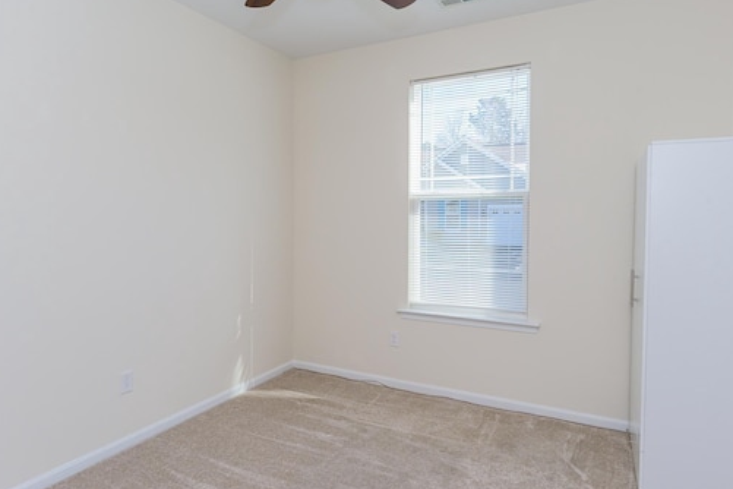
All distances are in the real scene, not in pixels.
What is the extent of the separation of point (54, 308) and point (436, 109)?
2.77m

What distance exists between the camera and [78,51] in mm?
2387

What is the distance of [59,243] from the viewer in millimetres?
2362

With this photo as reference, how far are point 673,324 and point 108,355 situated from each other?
2.88 meters

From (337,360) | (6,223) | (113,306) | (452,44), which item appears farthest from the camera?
(337,360)

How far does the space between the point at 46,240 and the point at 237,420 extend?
1605 millimetres

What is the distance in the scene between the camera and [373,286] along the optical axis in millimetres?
3840

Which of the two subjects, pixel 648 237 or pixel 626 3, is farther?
pixel 626 3

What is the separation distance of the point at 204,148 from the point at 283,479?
211 cm

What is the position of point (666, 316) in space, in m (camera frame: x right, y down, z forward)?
(1.36, 0.33, 2.20)

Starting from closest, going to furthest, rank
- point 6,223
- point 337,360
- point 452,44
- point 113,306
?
point 6,223, point 113,306, point 452,44, point 337,360

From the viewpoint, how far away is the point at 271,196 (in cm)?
386

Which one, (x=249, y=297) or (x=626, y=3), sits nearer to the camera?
(x=626, y=3)

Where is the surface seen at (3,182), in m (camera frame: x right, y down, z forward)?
(-1.67, -0.29, 2.12)

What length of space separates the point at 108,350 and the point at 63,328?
31cm

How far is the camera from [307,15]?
313 cm

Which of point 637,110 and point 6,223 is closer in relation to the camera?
point 6,223

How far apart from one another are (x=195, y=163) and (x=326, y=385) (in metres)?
1.97

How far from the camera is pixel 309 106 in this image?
4.01m

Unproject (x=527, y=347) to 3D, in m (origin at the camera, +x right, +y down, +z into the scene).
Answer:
(1.10, 0.70, 3.30)

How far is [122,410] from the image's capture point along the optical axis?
2736mm

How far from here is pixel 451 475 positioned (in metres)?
2.52

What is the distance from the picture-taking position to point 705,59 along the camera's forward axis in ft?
8.95
